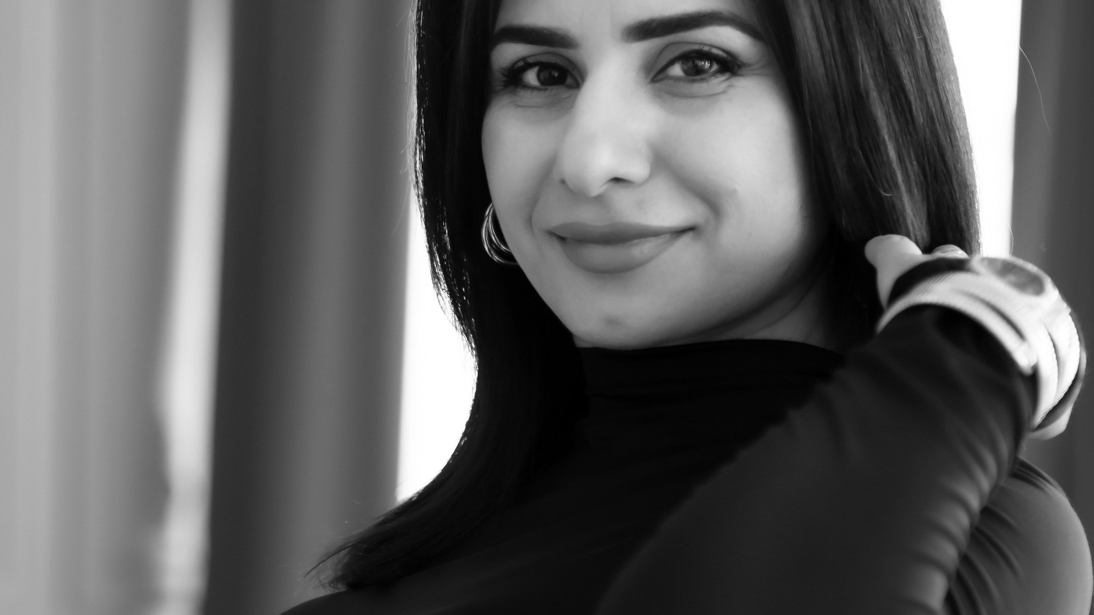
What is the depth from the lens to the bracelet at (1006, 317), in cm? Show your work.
Edge pixels: (902, 267), (1081, 387)
Actual size across the line of sight ~ 8.2 cm
Size in the image = sqrt((1081 - 902)**2 + (387 - 267)**2) = 216 px
Focal length ~ 3810 px
Distance = focal length * actual size / size in the image = 3810 * 8.2 / 216 = 144.6 cm
